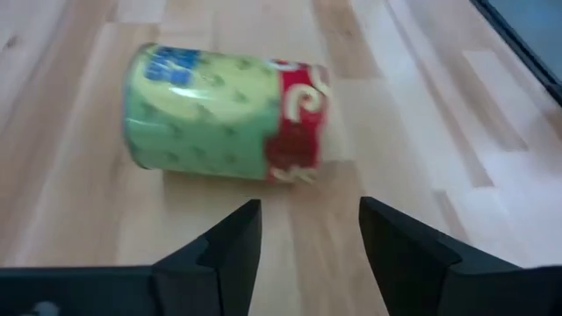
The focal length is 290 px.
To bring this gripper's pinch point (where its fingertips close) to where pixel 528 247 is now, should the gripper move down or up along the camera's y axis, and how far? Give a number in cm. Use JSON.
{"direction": "down", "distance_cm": 3.0}

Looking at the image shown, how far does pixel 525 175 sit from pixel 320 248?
15.3 cm

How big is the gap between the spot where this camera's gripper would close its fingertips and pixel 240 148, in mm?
40

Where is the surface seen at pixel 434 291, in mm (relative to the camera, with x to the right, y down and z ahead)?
(33, 29, 63)

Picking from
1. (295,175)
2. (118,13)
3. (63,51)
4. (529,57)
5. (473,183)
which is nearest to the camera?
(295,175)

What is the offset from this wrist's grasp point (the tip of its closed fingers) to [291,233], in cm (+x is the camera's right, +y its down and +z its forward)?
(-0.6, 2.0, 4.4)

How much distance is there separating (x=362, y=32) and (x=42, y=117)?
256 mm

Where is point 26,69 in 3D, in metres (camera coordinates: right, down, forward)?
(-0.181, -0.064, 0.198)

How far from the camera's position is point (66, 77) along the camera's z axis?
19.8 cm

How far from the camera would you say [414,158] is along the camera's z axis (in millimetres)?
188

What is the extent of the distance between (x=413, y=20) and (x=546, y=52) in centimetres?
13.2

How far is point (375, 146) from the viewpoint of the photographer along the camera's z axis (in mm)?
191

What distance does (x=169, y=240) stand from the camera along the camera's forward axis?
14.5 centimetres

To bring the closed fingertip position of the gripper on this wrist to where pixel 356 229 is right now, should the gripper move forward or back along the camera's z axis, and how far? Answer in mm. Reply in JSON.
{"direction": "forward", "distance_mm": 49}

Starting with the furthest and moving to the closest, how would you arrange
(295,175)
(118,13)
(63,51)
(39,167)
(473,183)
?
1. (118,13)
2. (63,51)
3. (473,183)
4. (39,167)
5. (295,175)

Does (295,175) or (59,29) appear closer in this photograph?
(295,175)

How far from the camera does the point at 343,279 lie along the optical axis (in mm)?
143

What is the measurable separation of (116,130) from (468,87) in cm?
26.8

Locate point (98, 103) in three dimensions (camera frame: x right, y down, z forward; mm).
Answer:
(-124, -39, 189)

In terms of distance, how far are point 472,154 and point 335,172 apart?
0.102 metres

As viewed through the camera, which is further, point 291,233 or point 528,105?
point 528,105

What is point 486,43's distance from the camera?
0.271m

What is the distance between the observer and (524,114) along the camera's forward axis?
0.728ft

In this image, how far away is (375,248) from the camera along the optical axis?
0.092 metres

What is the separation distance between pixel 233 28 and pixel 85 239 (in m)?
0.194

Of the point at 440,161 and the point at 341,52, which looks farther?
the point at 341,52

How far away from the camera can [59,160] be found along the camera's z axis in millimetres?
164
